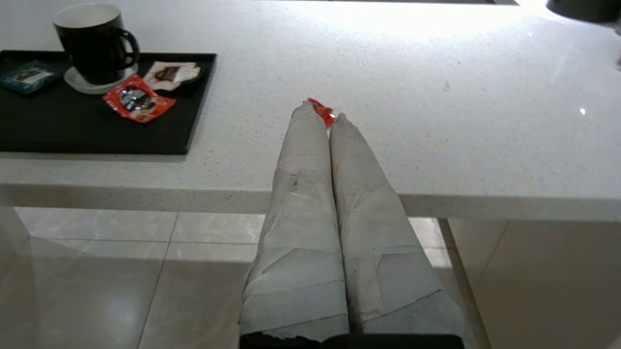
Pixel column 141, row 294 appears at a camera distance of 51.0 in.
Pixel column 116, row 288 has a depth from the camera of 51.4 in.
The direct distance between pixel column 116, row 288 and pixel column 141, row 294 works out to 3.4 in.
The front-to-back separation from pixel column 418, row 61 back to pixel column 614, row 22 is 7.3 in.
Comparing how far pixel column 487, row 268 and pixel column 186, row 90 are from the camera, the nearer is pixel column 186, row 90.
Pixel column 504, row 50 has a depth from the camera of 29.7 in.
